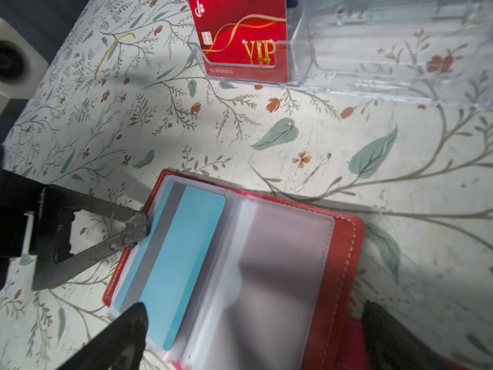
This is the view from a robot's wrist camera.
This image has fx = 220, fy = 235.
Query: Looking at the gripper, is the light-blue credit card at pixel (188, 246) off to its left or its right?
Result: left
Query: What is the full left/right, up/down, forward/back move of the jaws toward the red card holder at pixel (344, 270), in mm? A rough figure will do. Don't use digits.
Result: right: forty-one millimetres, up: thirteen millimetres, forward: eleven millimetres
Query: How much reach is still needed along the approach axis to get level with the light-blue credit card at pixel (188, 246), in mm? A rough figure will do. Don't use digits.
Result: forty-six millimetres
